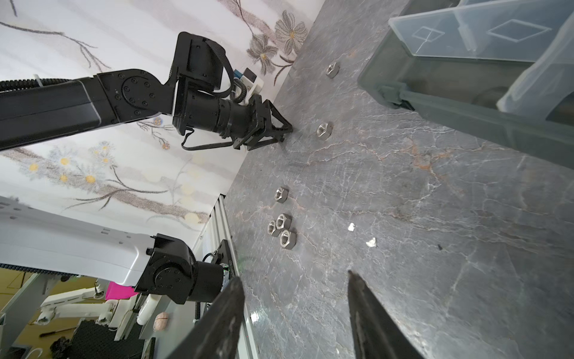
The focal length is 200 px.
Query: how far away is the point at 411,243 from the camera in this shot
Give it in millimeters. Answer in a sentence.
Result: The camera sees the point at 411,243 at a depth of 175 mm.
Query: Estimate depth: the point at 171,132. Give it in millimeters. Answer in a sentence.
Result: The camera sees the point at 171,132 at a depth of 568 mm.
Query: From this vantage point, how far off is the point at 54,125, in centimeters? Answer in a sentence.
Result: In camera coordinates, the point at 54,125 has a depth of 24.3 cm.
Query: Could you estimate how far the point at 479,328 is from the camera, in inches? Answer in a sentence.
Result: The camera sees the point at 479,328 at a depth of 5.0 in.
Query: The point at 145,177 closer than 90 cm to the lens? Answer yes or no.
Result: yes
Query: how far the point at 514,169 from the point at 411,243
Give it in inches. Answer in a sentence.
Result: The distance of the point at 514,169 from the point at 411,243 is about 3.4 in.
